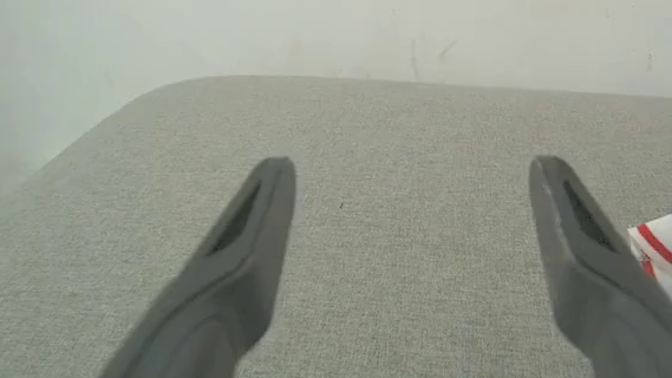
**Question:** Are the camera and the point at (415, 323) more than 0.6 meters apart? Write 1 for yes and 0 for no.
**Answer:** 0

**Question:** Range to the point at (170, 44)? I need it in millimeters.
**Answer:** 750 millimeters from the camera.

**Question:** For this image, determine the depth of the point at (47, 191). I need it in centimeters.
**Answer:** That's 44.6 centimeters.

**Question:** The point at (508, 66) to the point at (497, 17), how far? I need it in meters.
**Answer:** Best guess: 0.061 meters.

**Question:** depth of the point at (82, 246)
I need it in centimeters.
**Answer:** 37.3 centimeters or so.

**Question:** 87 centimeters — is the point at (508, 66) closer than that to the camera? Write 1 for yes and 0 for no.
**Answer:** 1

